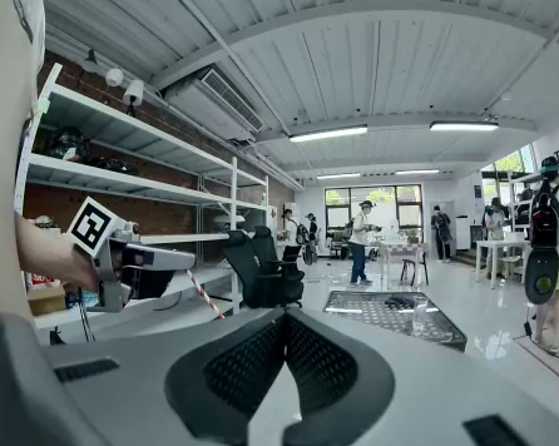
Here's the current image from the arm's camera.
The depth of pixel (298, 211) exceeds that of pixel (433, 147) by 8.0 ft.
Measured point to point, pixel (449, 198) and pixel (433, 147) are 7.7 ft apart.
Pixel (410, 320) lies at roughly 2.4 ft from the camera.
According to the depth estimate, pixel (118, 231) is 0.9 ft from the camera.
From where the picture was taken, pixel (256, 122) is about 8.5 ft away.
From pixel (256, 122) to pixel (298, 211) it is 11.5 ft.
